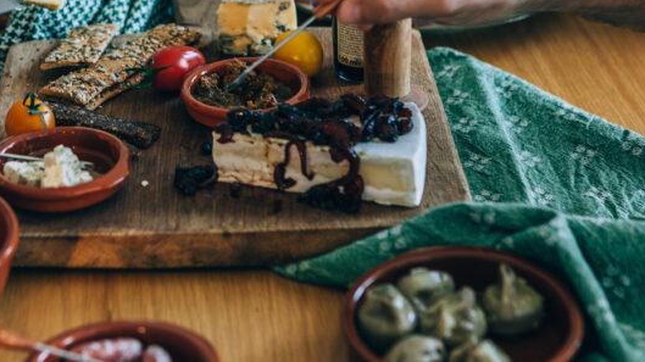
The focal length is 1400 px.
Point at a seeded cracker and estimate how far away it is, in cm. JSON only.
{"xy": [117, 67], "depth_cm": 117.8}
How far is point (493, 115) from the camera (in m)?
1.141
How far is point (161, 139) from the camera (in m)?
1.106
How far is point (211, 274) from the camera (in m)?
1.005
